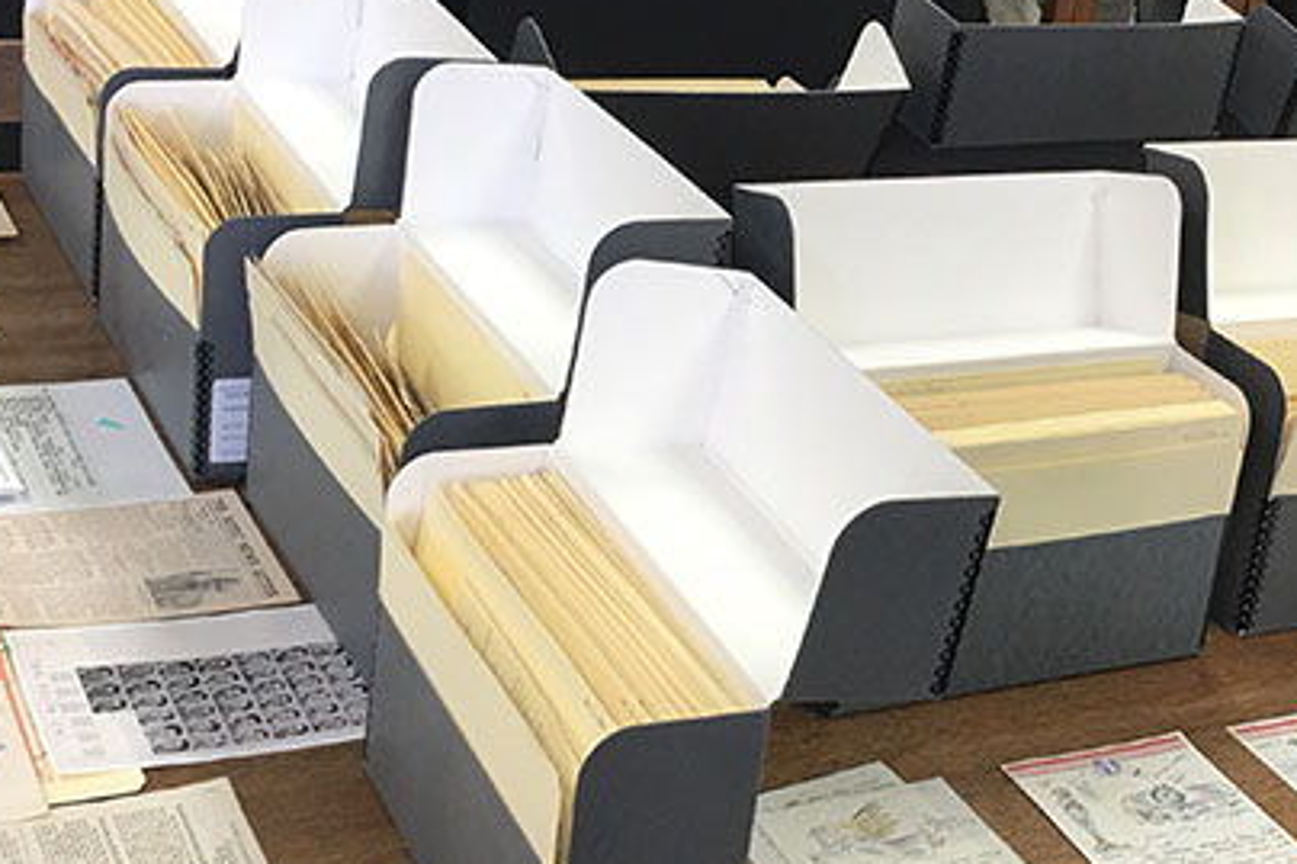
Question: Taking point column 913, row 740 as the reference, how far behind it is point column 980, row 81 in depth? [centimeters] Answer in JSON.
Answer: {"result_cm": 63}

Question: Let me check the distance from the stack of paper at column 566, row 615 to point column 980, row 81. [centimeters] Answer in JSON.
Answer: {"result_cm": 106}

Question: Please tell me whether point column 1102, row 335 or the stack of paper at column 566, row 615 is farther from the camera. Answer in JSON.
Answer: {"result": "point column 1102, row 335"}

Question: Quick one: depth of point column 595, row 476? [centimeters] Answer in JSON.
Answer: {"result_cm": 203}

Question: How far is point column 1102, row 335 to point column 595, row 476? [centimeters] Answer in JSON.
Answer: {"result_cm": 46}

